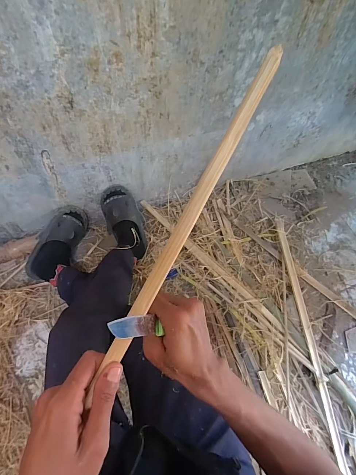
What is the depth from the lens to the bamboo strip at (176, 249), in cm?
27.9
